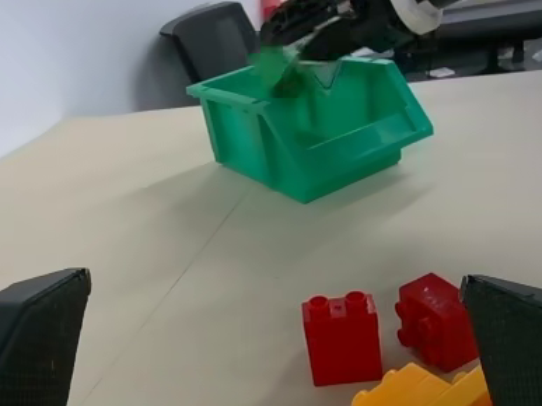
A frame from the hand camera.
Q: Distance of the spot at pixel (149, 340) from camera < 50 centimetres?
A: yes
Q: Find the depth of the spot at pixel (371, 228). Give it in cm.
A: around 39.9 centimetres
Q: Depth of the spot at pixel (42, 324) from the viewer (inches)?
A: around 2.9 inches
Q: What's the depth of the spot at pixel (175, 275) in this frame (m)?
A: around 0.384 metres
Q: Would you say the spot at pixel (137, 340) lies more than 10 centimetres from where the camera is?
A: yes
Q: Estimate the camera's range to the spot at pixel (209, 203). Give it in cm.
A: around 49.6 centimetres
